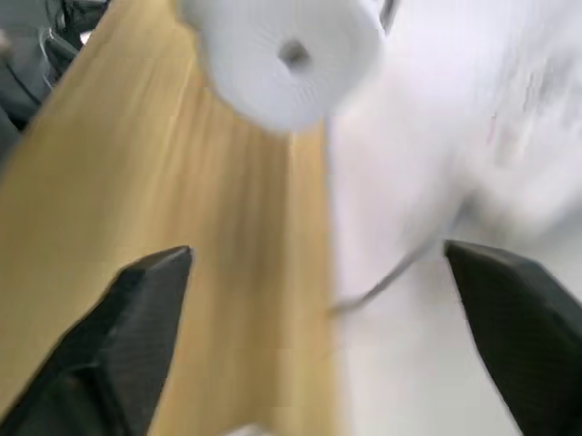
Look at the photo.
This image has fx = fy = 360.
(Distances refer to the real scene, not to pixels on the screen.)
Calculate the distance from the spot at column 125, row 287 to the spot at column 196, row 170. Use a full sentence. Answer: The spot at column 125, row 287 and the spot at column 196, row 170 are 286 mm apart.
Is the spot at column 196, row 170 located more distant from the camera compared to the spot at column 525, row 336? Answer: yes
Between the spot at column 480, row 341 and the spot at column 549, row 330, which is further from where the shot was taken? Use a full sentence. Answer: Of the spot at column 549, row 330 and the spot at column 480, row 341, the camera is farther from the spot at column 480, row 341.
Find the depth of the spot at column 125, row 287. Use a full sentence. Answer: The range from the camera to the spot at column 125, row 287 is 70 mm.
